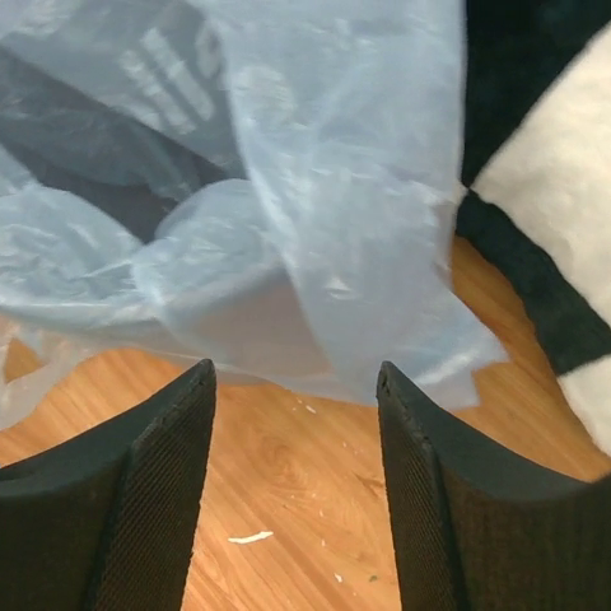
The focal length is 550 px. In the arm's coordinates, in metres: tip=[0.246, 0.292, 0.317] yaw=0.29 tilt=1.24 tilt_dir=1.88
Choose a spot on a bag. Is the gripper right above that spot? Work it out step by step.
Bag: pixel (164, 164)
Where the gripper would land: (331, 468)
Gap right in the image ≈ -0.081 m
Gap up in the image ≈ 0.138 m
Image right, in the arm's axes = (cos(yaw), sin(yaw)) = (cos(0.29), sin(0.29)) = (0.958, 0.286)
Image up, in the arm's axes = (-sin(yaw), cos(yaw)) = (-0.286, 0.958)
Move = gap right * image right + gap up * image up = -0.081 * (0.958, 0.286) + 0.138 * (-0.286, 0.958) = (-0.117, 0.109) m
Goal = tip + move = (0.246, 0.292) + (-0.117, 0.109) = (0.129, 0.401) m
Distance to move = sqrt((-0.117)^2 + 0.109^2) = 0.160 m
Lined up (within 0.02 m)? 0.160 >= 0.02, so no
